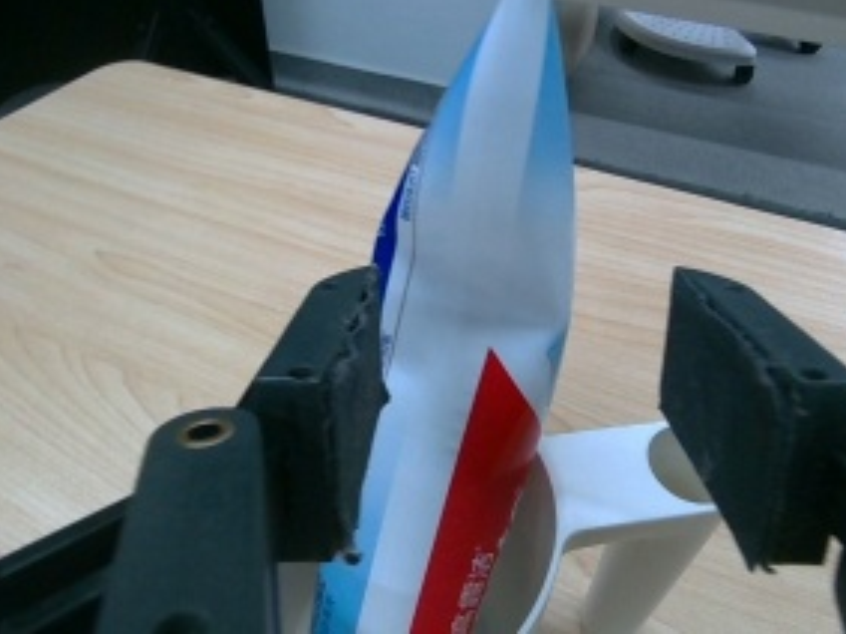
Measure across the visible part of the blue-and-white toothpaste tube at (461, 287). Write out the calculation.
Physical size ≈ 2.9 cm
Endpoints: (383, 274), (569, 305)
Size in the image = sqrt((569 - 383)^2 + (305 - 274)^2) = 189 px
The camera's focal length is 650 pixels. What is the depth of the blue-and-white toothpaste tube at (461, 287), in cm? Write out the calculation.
Depth = focal length * physical size / size in the image = 650 * 2.9 / 189 = 10.0 cm
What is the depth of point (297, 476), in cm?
7.3
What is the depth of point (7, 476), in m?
0.24
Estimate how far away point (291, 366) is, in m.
0.07
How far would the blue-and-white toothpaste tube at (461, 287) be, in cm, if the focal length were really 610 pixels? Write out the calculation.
Depth = focal length * physical size / size in the image = 610 * 2.9 / 189 = 9.4 cm
